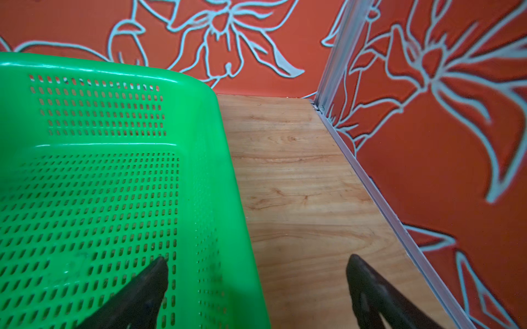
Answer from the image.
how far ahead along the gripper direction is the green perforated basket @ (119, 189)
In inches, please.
4.8 in
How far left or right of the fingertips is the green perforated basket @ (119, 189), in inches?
6.7 in left
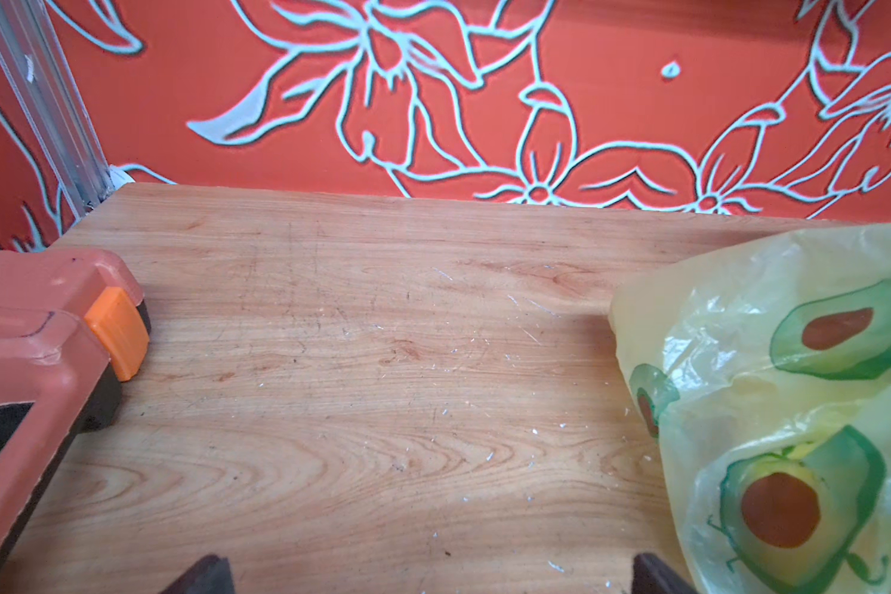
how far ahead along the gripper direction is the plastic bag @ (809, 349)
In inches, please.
3.2 in
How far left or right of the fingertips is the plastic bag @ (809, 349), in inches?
6.0 in right
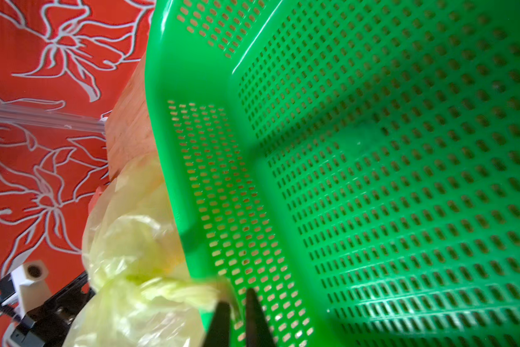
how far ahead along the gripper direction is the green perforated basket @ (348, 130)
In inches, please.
4.3 in
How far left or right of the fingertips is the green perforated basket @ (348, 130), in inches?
3.5 in right
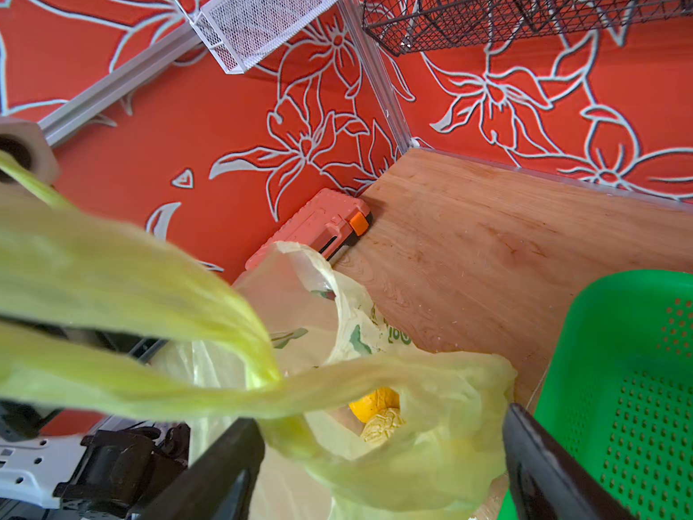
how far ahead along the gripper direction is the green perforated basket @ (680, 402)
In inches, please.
5.1 in
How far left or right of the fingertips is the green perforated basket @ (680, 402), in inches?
10.8 in right
